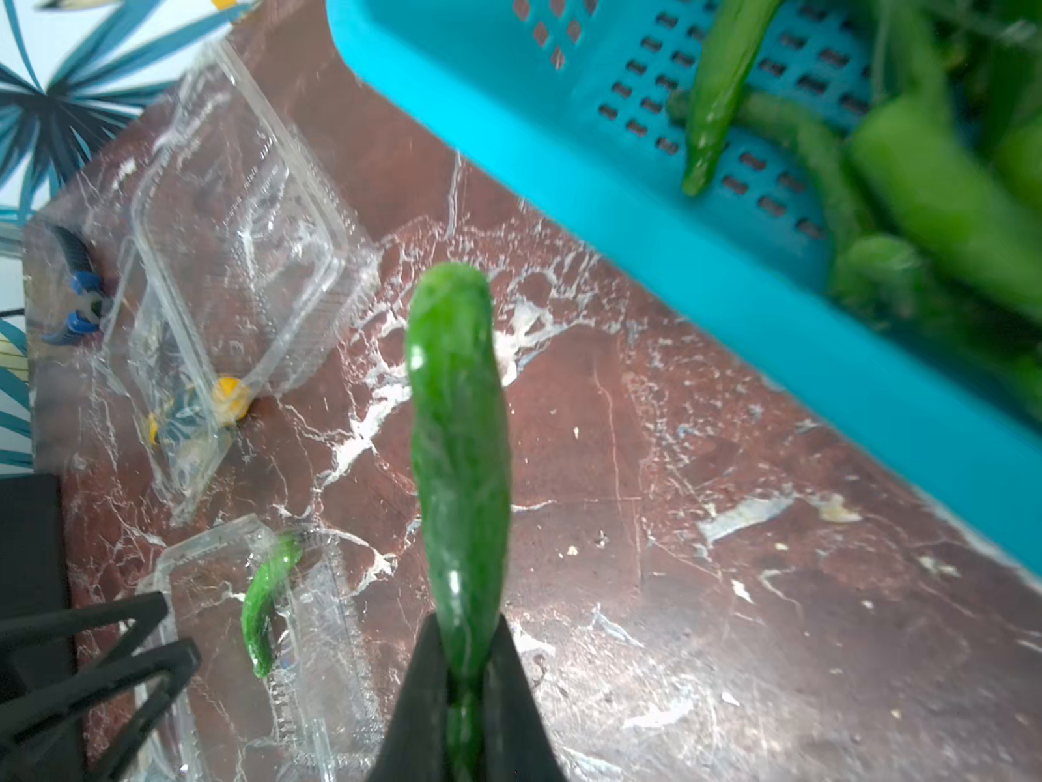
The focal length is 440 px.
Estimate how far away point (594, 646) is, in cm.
20.1
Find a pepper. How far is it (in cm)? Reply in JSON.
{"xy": [735, 36], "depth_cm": 14.9}
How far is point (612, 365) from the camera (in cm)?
19.6
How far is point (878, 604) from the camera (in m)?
0.152
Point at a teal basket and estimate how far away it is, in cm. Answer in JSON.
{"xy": [592, 161], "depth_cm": 11.1}
